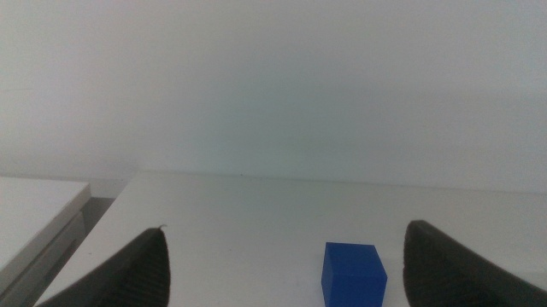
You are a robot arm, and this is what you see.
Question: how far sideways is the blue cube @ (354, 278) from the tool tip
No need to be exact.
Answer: 7 centimeters to the right.

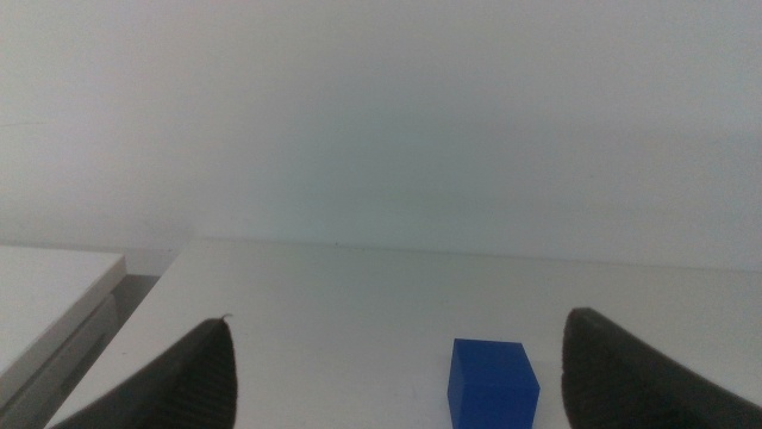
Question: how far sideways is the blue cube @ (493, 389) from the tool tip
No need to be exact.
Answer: 7 centimeters to the right.

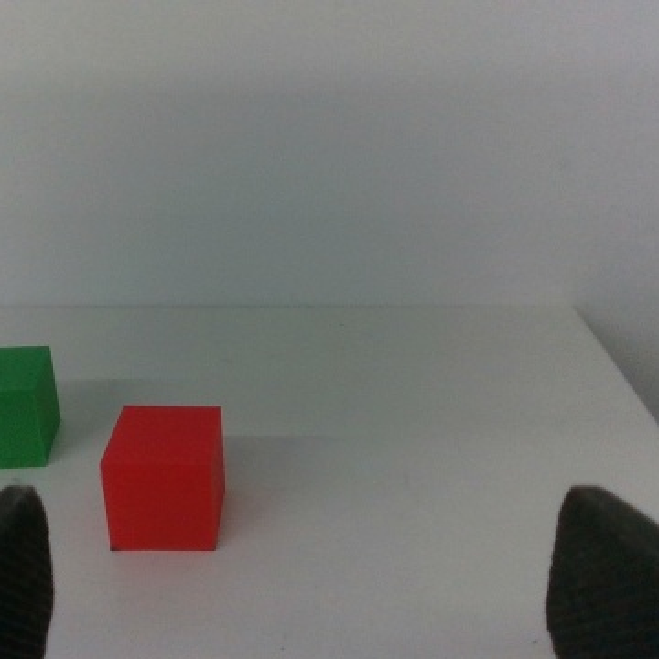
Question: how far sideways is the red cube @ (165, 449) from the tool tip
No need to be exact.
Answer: 5 centimeters to the left.

